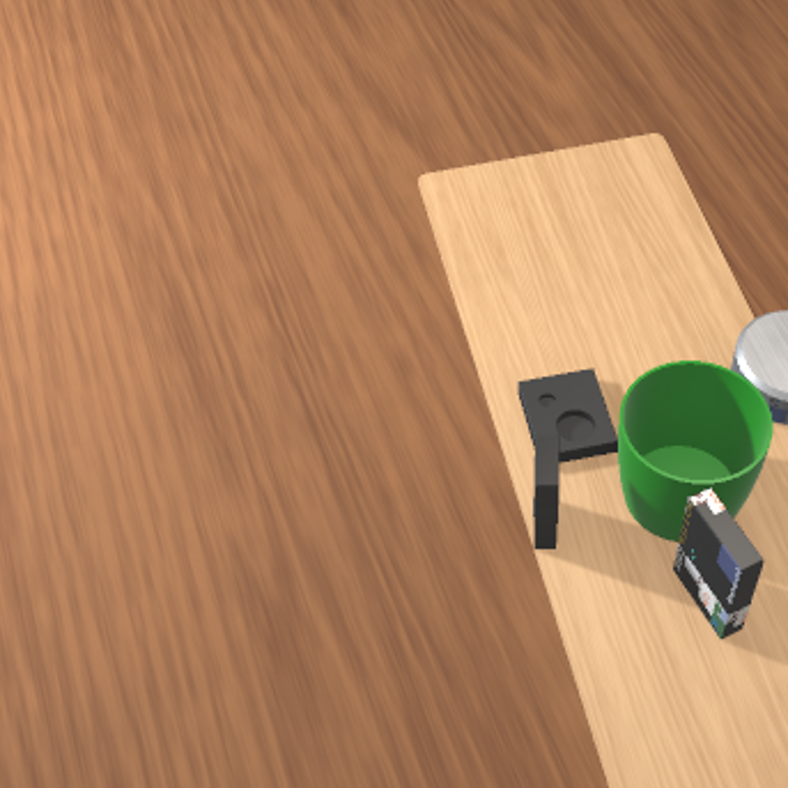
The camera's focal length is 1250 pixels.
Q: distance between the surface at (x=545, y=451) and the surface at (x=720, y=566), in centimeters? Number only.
13.0
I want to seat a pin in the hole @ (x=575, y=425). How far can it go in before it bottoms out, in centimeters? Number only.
0.8
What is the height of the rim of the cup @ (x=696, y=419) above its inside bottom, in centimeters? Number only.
8.2
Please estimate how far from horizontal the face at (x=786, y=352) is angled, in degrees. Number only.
0
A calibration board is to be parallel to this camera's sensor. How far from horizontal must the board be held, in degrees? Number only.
38
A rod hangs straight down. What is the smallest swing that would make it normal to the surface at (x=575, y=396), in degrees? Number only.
0
